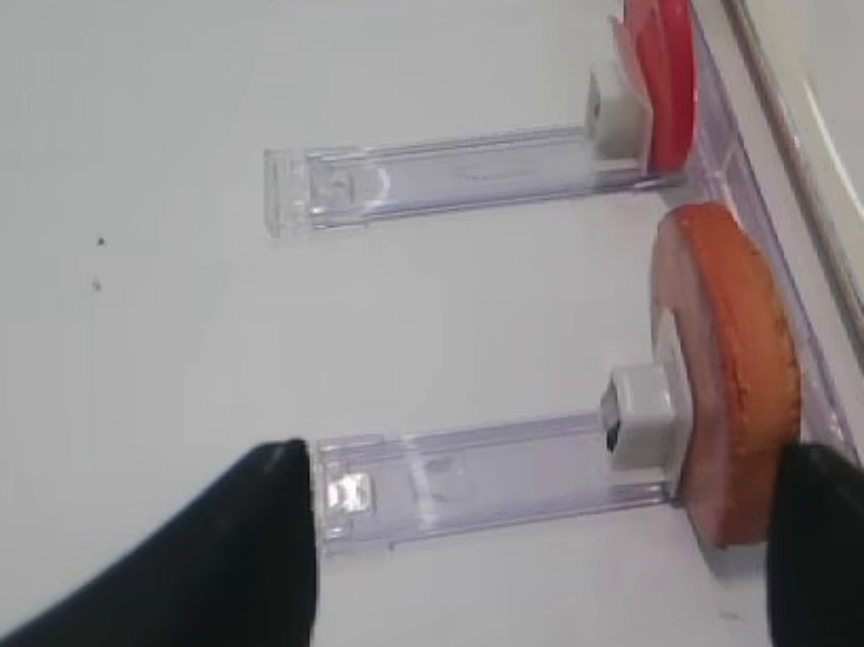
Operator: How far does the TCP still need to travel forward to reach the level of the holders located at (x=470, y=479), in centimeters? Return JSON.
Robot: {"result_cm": 17.8}
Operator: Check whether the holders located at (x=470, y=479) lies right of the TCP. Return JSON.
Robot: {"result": false}
